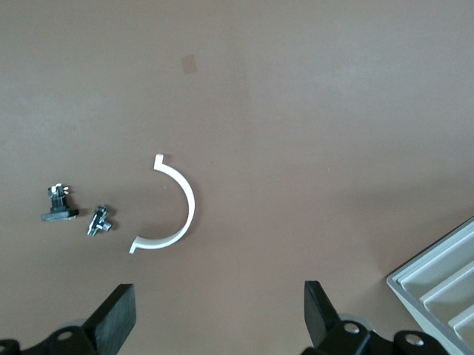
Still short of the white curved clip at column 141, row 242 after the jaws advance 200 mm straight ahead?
yes
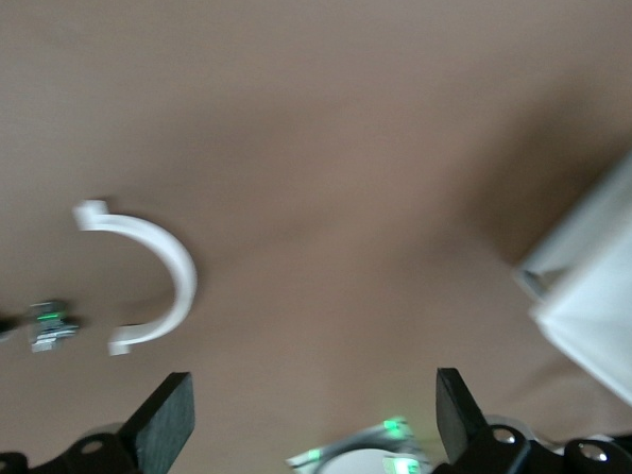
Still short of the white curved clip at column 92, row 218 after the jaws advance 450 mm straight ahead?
no
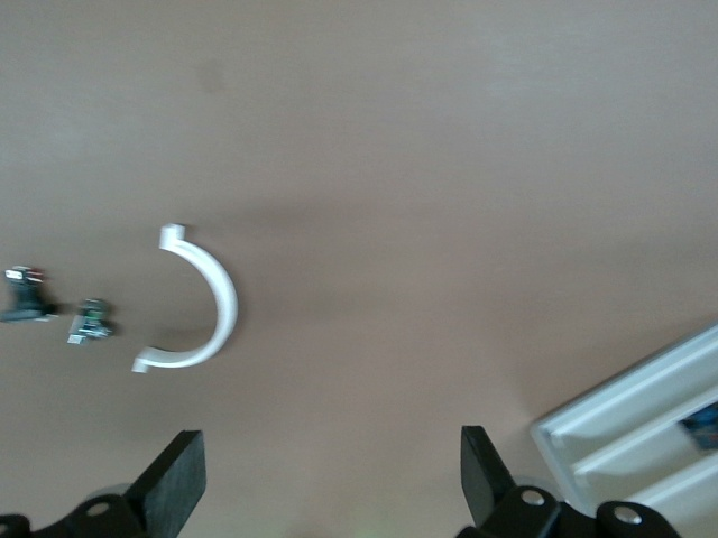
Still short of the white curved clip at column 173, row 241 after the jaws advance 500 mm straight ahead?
no
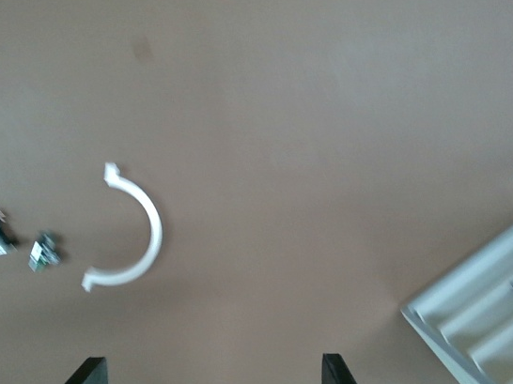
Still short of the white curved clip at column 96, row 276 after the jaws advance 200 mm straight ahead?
yes
